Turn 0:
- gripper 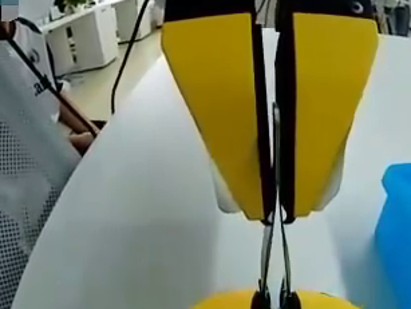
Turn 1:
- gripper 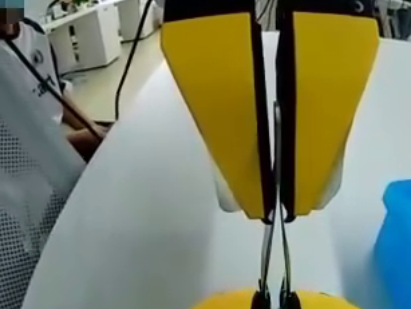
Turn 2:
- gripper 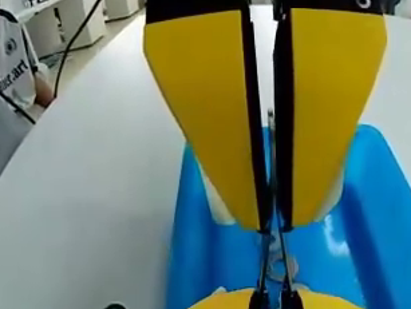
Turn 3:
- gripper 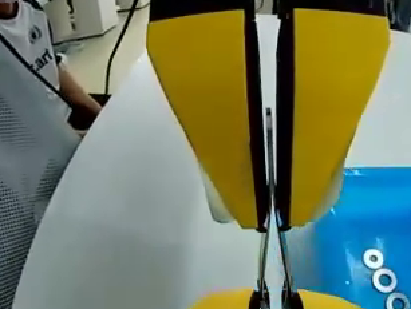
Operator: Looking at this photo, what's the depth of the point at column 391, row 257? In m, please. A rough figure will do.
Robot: 0.17 meters.
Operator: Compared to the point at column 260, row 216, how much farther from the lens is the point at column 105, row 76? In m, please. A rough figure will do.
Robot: 2.09 meters.
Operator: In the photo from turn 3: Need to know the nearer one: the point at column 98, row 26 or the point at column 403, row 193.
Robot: The point at column 403, row 193.
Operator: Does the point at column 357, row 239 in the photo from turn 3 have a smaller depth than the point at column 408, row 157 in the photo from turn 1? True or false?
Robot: True.
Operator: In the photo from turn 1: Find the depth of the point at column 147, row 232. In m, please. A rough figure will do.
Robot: 0.20 meters.
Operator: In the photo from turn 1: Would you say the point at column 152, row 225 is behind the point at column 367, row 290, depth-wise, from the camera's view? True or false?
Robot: True.
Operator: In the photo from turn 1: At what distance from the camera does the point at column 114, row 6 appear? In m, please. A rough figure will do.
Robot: 3.13 meters.
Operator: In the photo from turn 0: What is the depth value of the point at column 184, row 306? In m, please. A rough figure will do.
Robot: 0.14 meters.
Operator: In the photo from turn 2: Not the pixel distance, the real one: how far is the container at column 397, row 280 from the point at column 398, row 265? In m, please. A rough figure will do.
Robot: 0.01 meters.
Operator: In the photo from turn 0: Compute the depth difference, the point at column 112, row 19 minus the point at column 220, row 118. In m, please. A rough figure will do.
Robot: 3.11 meters.
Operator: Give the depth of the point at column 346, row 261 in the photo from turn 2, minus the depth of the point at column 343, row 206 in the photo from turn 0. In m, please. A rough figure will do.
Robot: -0.03 meters.
